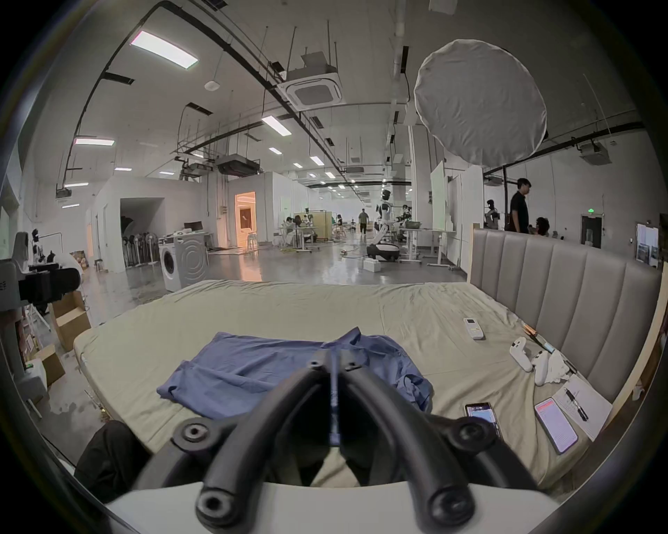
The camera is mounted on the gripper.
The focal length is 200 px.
Does the camera see the point at (384,269) from a shorter distance than the point at (167,246)? Return a boolean.
Answer: false
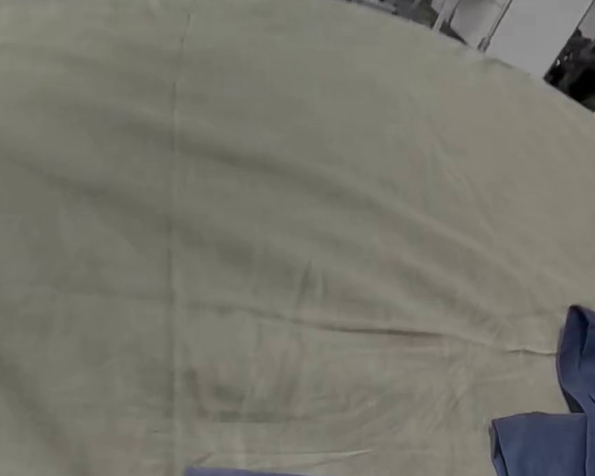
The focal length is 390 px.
Does the camera see the point at (438,434) from a shorter distance than the point at (91,456)? Return a boolean.
Answer: false
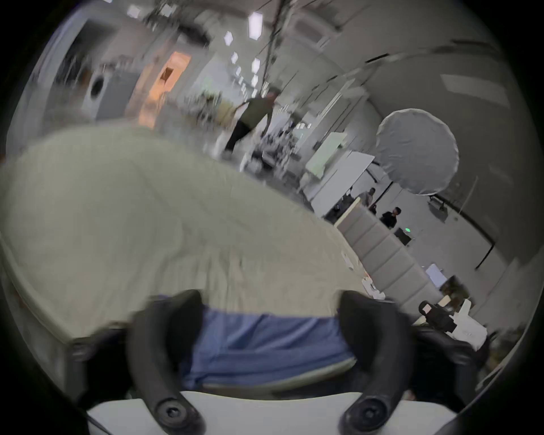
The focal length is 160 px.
Does the camera see the point at (325,327) from a shorter distance than the point at (268,164)? Return a boolean.
Answer: true
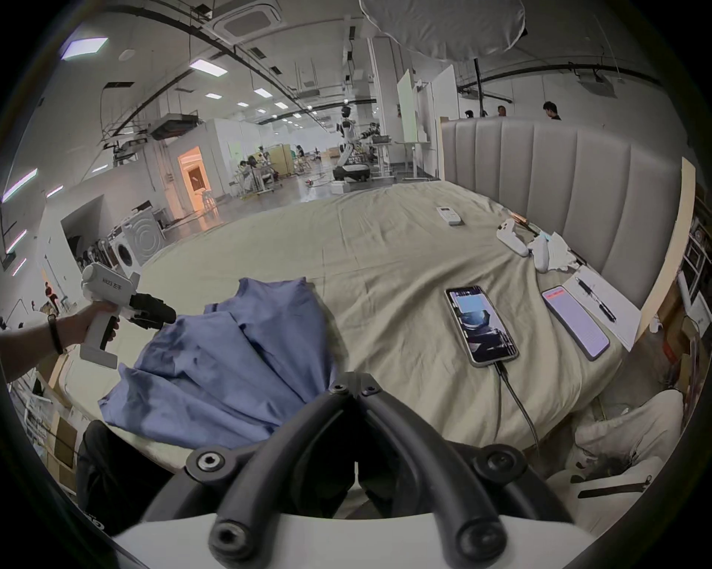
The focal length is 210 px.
Does the camera see the point at (264,359) from a shorter distance than the point at (333,300)? Return a boolean.
Answer: true
